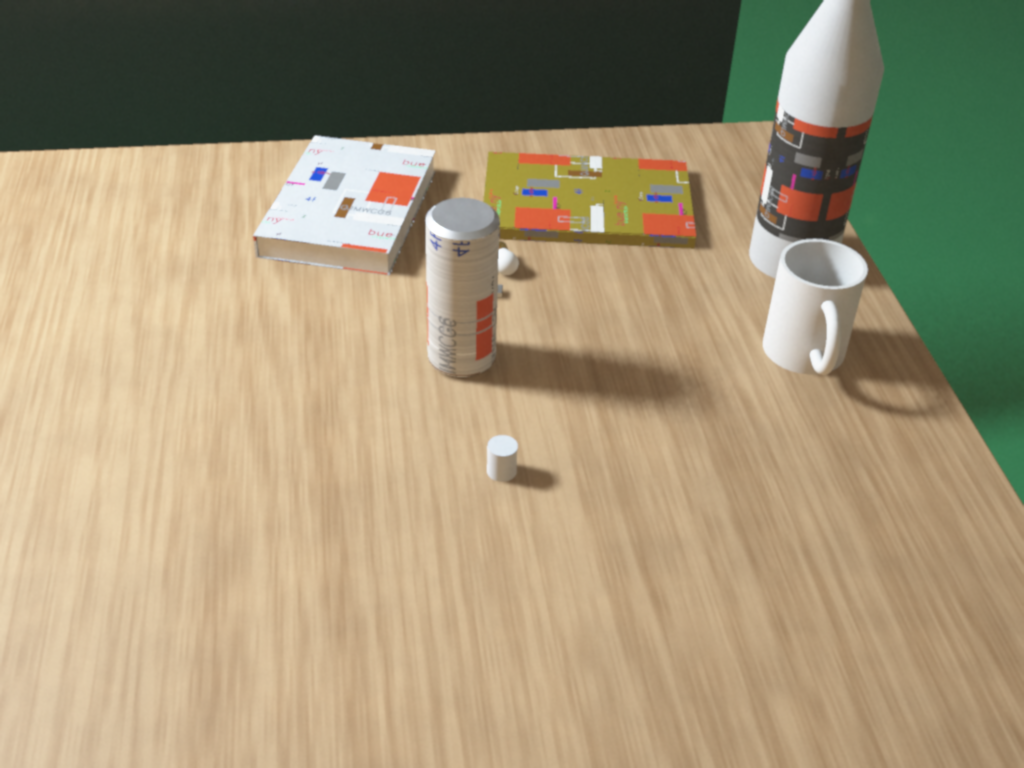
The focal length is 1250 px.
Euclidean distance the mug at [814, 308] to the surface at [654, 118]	65.0 cm
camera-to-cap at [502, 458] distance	86.4 cm
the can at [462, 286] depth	90.1 cm
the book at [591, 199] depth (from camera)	113.9 cm
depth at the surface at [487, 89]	147.2 cm
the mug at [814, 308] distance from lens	93.9 cm
